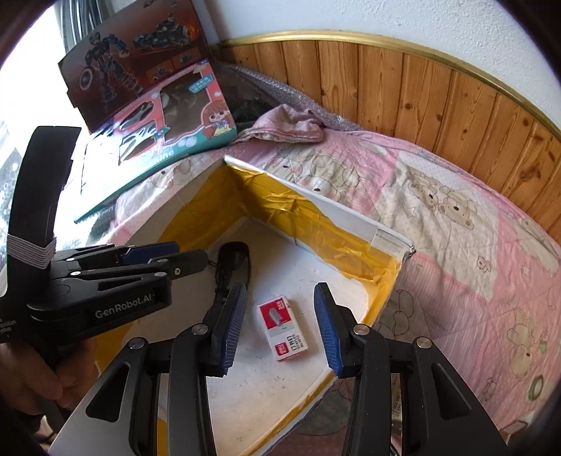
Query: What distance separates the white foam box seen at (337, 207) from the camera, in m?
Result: It's about 0.174 m away.
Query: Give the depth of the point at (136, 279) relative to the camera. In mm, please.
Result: Around 95 mm.
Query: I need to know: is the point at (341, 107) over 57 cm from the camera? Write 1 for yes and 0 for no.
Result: 0
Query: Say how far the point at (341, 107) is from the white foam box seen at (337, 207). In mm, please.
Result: Around 369 mm.
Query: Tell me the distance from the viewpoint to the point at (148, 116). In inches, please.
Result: Depth: 16.6 in.
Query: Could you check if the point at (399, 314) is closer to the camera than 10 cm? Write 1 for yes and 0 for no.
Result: 0
